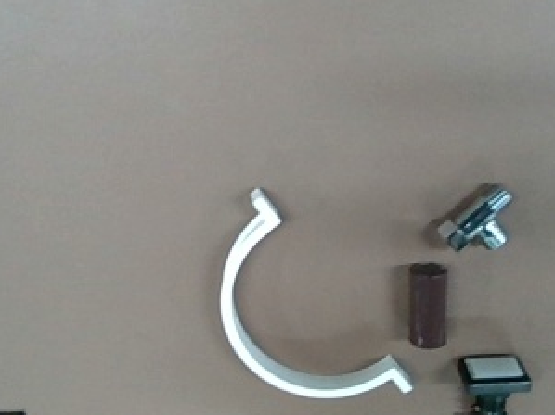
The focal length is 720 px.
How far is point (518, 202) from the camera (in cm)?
55.6
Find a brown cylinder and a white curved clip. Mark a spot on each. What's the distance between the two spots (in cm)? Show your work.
Brown cylinder: at (425, 276), depth ≈ 54.1 cm
White curved clip: at (385, 371), depth ≈ 56.4 cm
Gap in the image plane ≈ 8.2 cm
Depth gap = 56.4 - 54.1 = 2.3 cm
Distance = √(gap in the image plane² + depth gap²) = √(8.2² + 2.3²) = 8.5 cm
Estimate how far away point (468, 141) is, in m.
0.544
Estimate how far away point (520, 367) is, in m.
0.567
